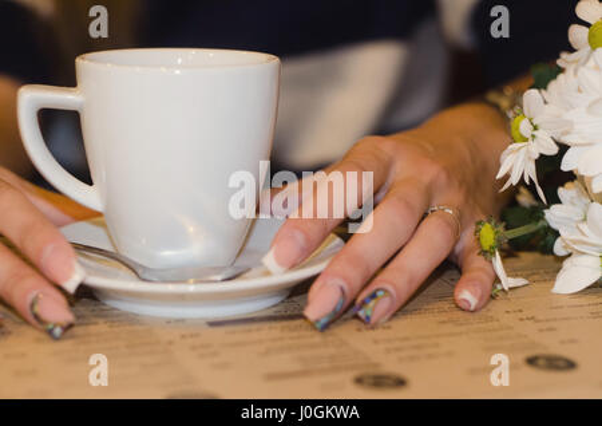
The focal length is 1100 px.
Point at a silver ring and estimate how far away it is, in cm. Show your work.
Location: (452, 215)
Edge pixels: (434, 205), (460, 225)
Apparent size = √((460 − 434)² + (225 − 205)²) = 33 px
Actual size ≈ 1.8 cm
Distance = focal length × actual size / apparent size = 1100 × 1.8 / 33 = 60.0 cm
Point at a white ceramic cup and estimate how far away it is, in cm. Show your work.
Location: (163, 145)
Edge pixels: (19, 123), (265, 158)
Apparent size = √((265 − 19)² + (158 − 123)²) = 248 px
Actual size ≈ 11.6 cm
Distance = focal length × actual size / apparent size = 1100 × 11.6 / 248 = 51.5 cm
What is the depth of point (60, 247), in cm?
50.1
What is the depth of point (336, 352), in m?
0.471
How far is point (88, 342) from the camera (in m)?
0.480
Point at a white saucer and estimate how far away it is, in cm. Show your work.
Location: (195, 295)
Edge pixels: (86, 279), (316, 273)
Apparent size = √((316 − 86)² + (279 − 273)²) = 230 px
Actual size ≈ 10.5 cm
Distance = focal length × actual size / apparent size = 1100 × 10.5 / 230 = 50.2 cm
